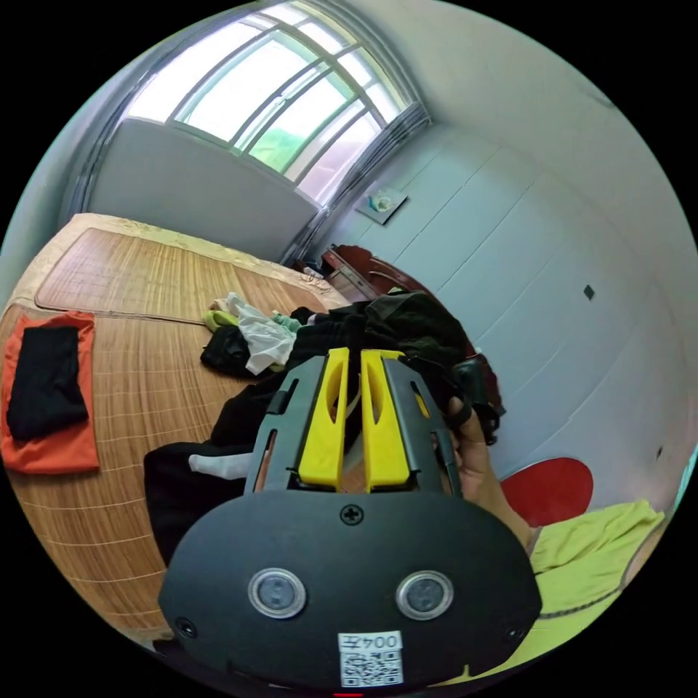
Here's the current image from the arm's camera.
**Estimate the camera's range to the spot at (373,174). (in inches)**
79.0 in.

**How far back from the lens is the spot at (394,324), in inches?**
33.0 in.

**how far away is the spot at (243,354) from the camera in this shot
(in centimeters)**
59.7 cm.

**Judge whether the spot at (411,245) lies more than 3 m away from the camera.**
No.

